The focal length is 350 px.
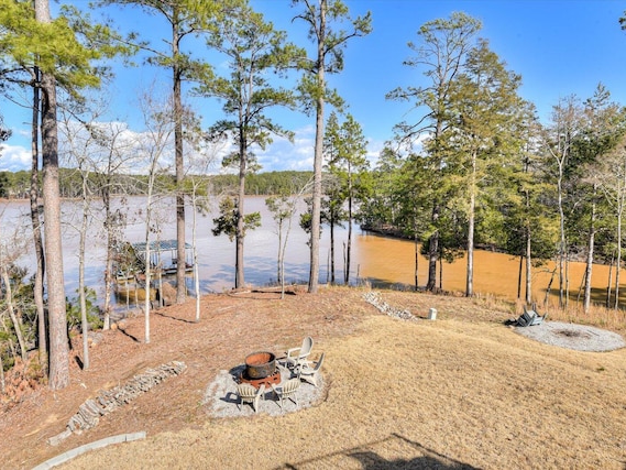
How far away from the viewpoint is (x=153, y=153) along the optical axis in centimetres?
1070

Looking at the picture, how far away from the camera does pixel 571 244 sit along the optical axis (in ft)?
66.2

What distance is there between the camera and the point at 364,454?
18.1 ft

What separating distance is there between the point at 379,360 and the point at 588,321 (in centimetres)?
879

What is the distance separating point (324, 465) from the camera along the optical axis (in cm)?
530

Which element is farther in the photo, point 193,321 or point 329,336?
point 193,321

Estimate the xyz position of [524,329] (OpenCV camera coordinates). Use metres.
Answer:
(6.75, 3.02, 11.31)

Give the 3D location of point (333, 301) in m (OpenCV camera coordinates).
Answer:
(0.83, 2.63, 14.12)

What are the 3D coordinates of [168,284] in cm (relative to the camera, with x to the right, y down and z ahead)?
(-952, 326, 2328)

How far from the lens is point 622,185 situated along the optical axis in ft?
52.1

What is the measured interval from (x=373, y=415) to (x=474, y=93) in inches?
543

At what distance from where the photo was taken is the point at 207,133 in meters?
15.8

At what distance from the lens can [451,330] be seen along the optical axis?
11.2 metres

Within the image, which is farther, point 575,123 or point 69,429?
point 575,123

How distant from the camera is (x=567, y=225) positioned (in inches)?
734

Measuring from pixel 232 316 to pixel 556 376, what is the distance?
966 cm

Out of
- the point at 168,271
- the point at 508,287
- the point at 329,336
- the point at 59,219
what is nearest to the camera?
the point at 59,219

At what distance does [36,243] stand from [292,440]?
32.4ft

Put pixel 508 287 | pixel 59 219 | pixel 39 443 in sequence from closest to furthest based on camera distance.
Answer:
pixel 39 443, pixel 59 219, pixel 508 287

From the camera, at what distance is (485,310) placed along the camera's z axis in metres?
13.7

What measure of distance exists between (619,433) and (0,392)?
15.1 m

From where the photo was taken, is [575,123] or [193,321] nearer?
[193,321]

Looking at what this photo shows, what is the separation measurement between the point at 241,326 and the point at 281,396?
4.95 metres
